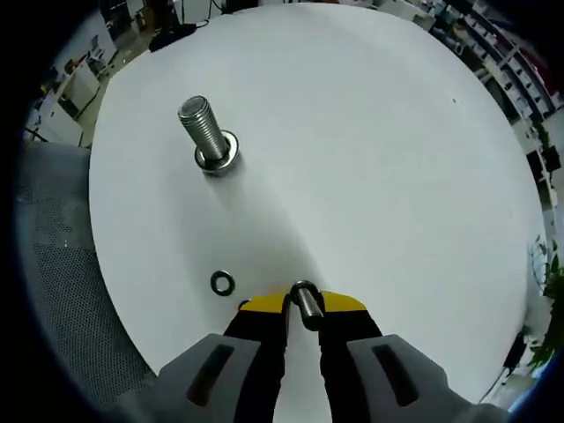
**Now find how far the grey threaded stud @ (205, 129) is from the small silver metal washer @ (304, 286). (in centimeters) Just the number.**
12.2

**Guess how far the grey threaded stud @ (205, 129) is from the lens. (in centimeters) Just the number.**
9.3

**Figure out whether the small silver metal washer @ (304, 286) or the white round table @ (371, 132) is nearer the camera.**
small silver metal washer

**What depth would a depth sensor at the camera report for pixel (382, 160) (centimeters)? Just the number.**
15.7

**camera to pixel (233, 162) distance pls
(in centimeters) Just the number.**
14.3

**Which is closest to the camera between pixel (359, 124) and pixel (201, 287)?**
pixel (201, 287)

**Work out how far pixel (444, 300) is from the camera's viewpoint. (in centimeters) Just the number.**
13.4

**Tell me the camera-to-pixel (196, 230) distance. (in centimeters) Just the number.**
12.9

